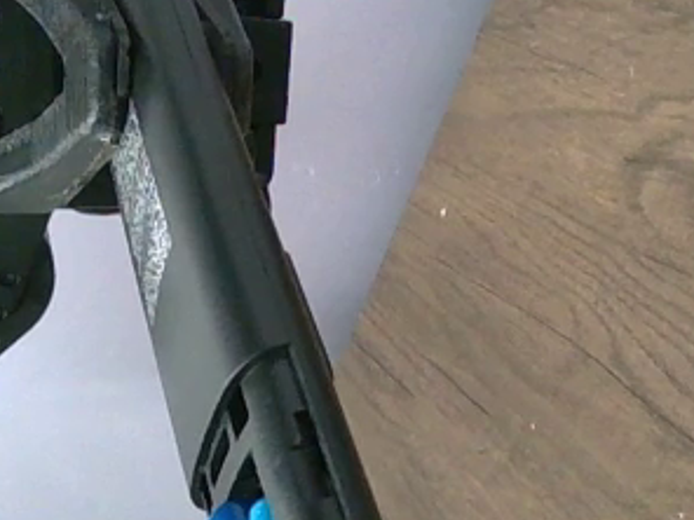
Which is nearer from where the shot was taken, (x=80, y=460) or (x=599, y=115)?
(x=599, y=115)

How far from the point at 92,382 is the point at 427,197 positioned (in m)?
0.30

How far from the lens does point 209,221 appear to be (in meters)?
0.13

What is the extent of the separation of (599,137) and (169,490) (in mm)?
482

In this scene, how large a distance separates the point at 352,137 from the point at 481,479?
1.035ft

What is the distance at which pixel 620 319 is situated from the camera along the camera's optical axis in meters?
0.46

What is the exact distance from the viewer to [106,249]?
694mm

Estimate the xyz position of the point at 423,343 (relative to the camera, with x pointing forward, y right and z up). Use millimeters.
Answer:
(619, 52, -57)

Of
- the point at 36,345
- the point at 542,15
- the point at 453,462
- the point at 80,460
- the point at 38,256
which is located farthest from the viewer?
the point at 80,460

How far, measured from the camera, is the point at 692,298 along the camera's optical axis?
0.42 m

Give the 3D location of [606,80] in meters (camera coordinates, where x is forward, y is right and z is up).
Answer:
(0.523, 0.145, 0.099)

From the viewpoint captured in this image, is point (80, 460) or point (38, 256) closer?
point (38, 256)

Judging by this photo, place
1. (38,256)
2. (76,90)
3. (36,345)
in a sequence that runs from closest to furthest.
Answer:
(76,90) → (38,256) → (36,345)

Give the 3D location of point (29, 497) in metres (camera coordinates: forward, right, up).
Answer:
(0.739, -0.263, -0.197)

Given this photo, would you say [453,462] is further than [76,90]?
Yes

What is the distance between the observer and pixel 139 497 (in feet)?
2.55

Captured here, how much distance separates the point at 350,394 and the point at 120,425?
20.2 cm

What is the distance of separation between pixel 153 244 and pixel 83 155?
0.127 feet

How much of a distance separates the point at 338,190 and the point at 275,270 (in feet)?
2.06

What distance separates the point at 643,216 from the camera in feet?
1.53

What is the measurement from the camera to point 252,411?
0.11 metres

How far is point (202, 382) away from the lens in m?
0.12

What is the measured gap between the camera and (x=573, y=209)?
20.34 inches
